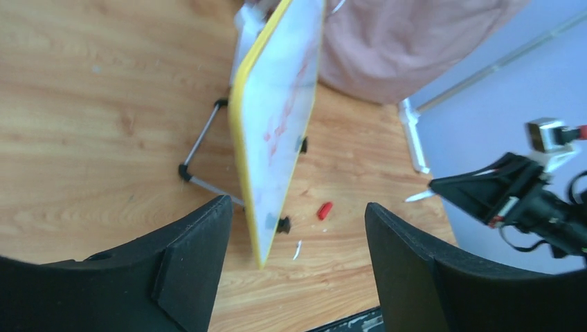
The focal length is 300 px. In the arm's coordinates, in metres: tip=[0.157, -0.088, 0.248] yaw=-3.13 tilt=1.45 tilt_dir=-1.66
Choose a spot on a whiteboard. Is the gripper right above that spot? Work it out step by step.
Whiteboard: pixel (274, 88)
Where the gripper would land: (158, 278)
Offset right in the image ≈ 0.003 m
Offset up in the image ≈ 0.117 m
Image right, in the arm's axes = (cos(yaw), sin(yaw)) = (cos(-3.13), sin(-3.13)) = (-1.000, -0.012)
Image up, in the arm's axes = (-sin(yaw), cos(yaw)) = (0.012, -1.000)
Move = offset right · image right + offset up · image up = 0.003 · (-1.000, -0.012) + 0.117 · (0.012, -1.000) = (-0.002, -0.117) m
New position = tip + move = (0.157, -0.088) + (-0.002, -0.117) = (0.155, -0.205) m
Length of the move = √((-0.002)² + (-0.117)²) = 0.117 m
Lined up (within 0.02 m)? 0.117 ≥ 0.02, so no
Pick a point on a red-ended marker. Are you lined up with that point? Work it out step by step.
Red-ended marker: pixel (322, 212)
Where the gripper would land: (158, 278)
Offset right in the image ≈ 0.234 m
Offset up in the image ≈ 0.138 m
Image right, in the arm's axes = (cos(yaw), sin(yaw)) = (cos(-3.13), sin(-3.13)) = (-1.000, -0.012)
Image up, in the arm's axes = (-sin(yaw), cos(yaw)) = (0.012, -1.000)
Move = offset right · image right + offset up · image up = 0.234 · (-1.000, -0.012) + 0.138 · (0.012, -1.000) = (-0.232, -0.141) m
New position = tip + move = (0.157, -0.088) + (-0.232, -0.141) = (-0.075, -0.229) m
Length of the move = √((-0.232)² + (-0.141)²) = 0.271 m
Lined up (within 0.02 m)? 0.271 ≥ 0.02, so no
